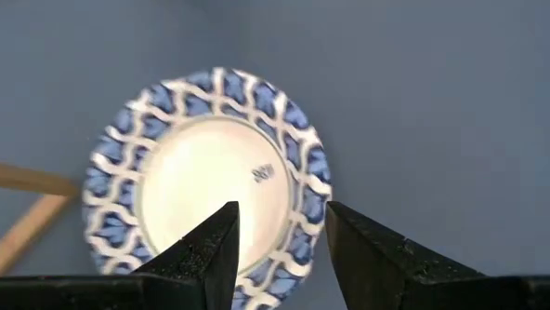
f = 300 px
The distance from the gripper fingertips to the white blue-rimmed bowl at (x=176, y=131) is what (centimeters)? 16.5 centimeters
